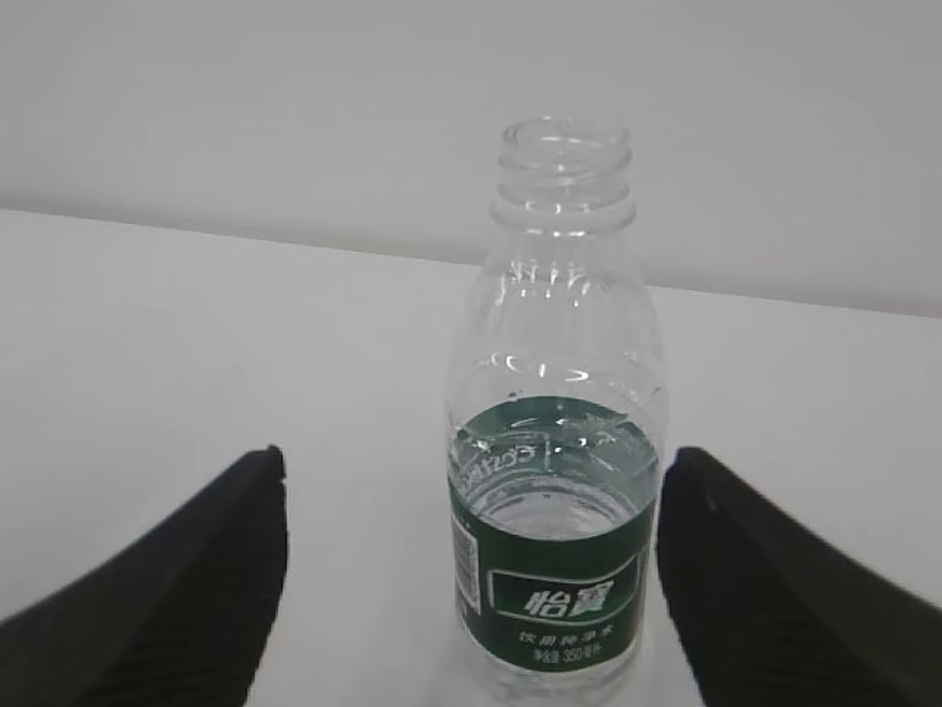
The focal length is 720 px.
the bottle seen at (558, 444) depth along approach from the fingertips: 54 mm.
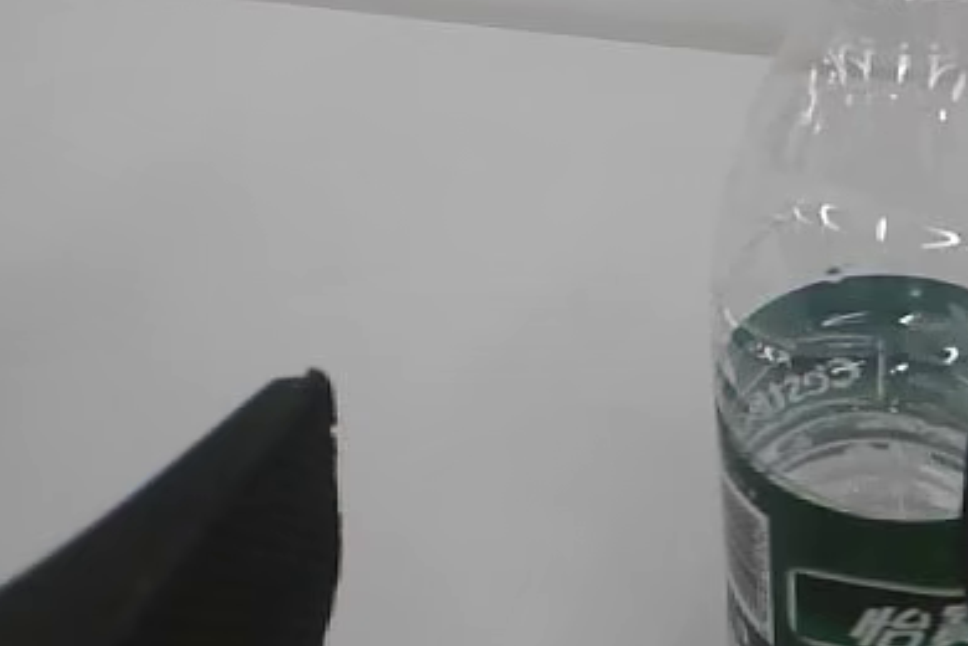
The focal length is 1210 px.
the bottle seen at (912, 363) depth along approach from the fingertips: 52 mm.
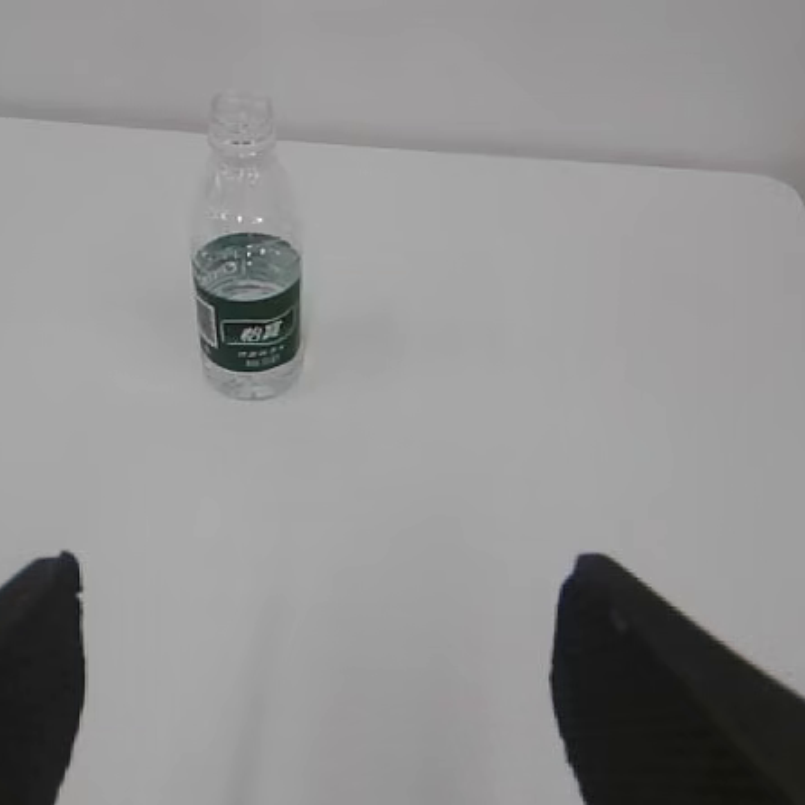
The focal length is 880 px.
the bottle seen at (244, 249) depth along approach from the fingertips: 347 mm.
